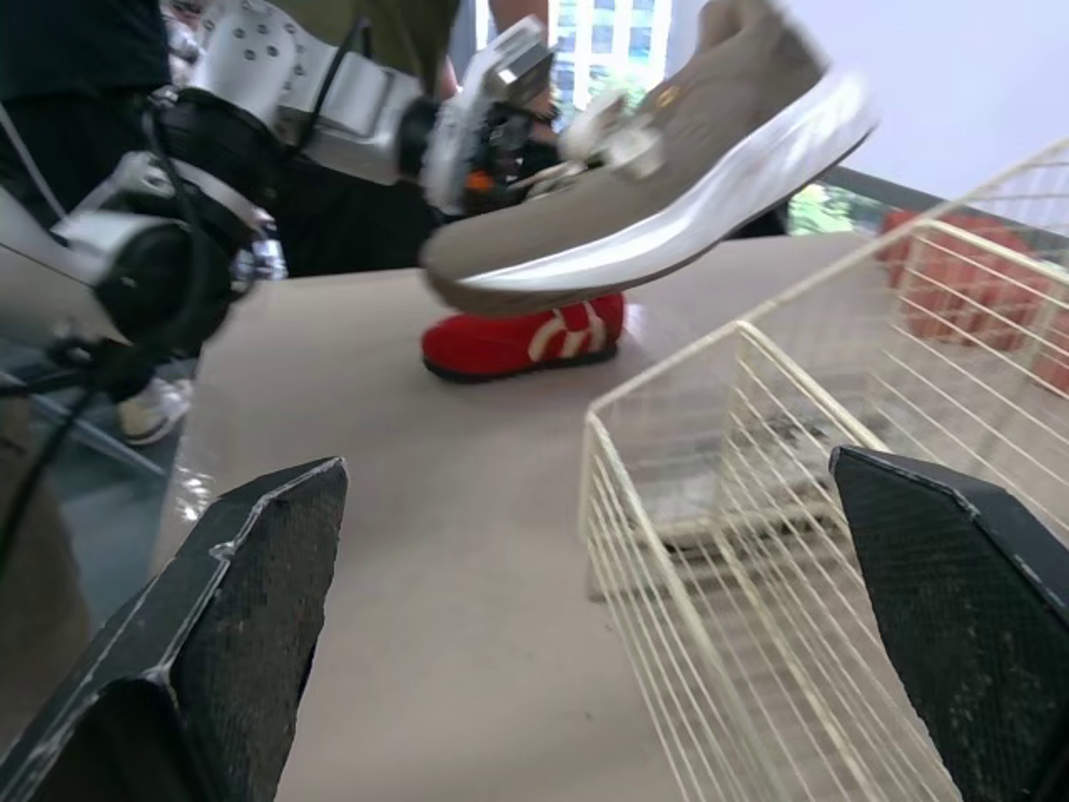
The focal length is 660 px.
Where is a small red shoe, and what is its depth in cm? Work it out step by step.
Pixel: (470, 350)
Opposite edges: (423, 354), (622, 328)
Apparent size = √((622 - 423)² + (354 - 328)²) = 201 px
True size ≈ 14.4 cm
Distance from the camera = focal length · true size / apparent size = 660 · 14.4 / 201 = 47.3 cm
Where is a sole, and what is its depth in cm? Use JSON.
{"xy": [610, 351], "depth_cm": 48.6}
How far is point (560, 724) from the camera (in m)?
0.256
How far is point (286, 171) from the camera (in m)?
0.362
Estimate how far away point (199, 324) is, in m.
0.322
